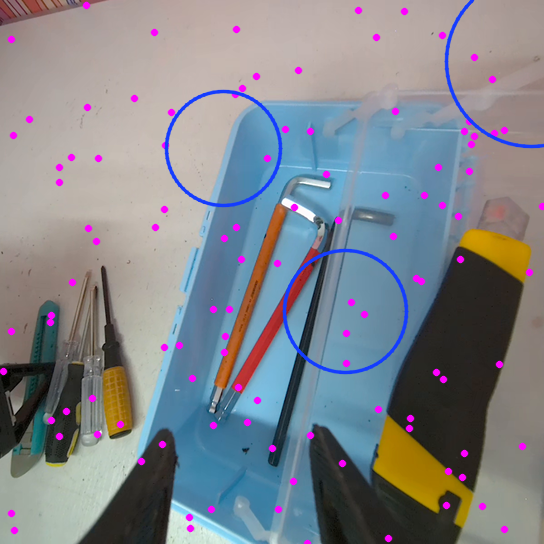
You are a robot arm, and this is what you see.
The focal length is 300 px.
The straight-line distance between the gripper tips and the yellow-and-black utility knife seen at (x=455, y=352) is eleven centimetres.
